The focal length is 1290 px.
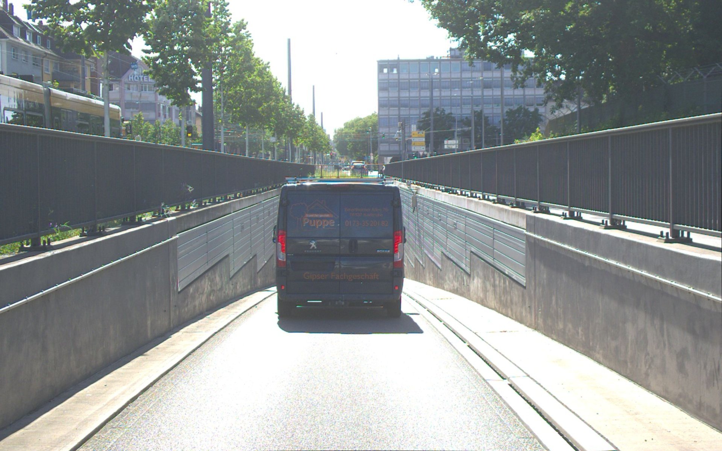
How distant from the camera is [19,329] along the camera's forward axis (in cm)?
892

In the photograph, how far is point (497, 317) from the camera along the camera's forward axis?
20.5 meters

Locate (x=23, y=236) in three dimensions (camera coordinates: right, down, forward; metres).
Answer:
(-2.61, 0.12, 10.01)

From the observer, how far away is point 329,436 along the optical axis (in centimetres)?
898

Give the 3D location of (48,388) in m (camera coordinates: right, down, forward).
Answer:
(-2.34, 1.26, 9.74)

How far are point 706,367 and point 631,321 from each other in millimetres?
2586

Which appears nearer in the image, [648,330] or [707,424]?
[707,424]

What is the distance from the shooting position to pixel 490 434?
9.04m

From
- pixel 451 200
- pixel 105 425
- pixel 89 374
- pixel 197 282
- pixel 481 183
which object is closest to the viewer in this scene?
pixel 105 425

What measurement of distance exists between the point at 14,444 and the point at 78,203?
4074mm

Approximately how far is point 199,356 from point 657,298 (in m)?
5.42

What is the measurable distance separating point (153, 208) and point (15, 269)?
7.46 metres

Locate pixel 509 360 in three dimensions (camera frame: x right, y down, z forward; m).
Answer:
(1.62, 1.48, 13.82)

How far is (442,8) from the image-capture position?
60.1m

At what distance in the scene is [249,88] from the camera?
4253cm

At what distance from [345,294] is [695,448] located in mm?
11667

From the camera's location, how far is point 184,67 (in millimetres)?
31637

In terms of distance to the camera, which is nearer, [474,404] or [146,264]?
[474,404]

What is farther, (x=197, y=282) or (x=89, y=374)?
(x=197, y=282)

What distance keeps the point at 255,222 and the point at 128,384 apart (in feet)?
61.6

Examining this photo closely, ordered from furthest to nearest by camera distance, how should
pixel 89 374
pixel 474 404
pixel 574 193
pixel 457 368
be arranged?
pixel 574 193 > pixel 457 368 > pixel 89 374 > pixel 474 404

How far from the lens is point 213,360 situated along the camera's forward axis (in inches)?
545

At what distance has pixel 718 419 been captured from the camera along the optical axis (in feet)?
29.4
